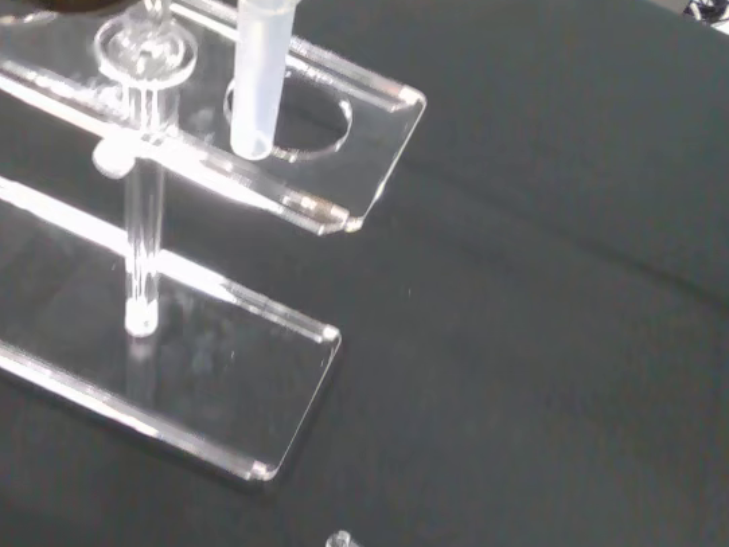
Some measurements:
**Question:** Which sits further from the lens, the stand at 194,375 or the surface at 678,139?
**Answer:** surface at 678,139

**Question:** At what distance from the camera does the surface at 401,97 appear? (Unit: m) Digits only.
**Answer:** 0.318

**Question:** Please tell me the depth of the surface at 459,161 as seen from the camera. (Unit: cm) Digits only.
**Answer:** 58.0

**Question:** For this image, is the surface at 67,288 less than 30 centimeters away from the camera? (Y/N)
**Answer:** N

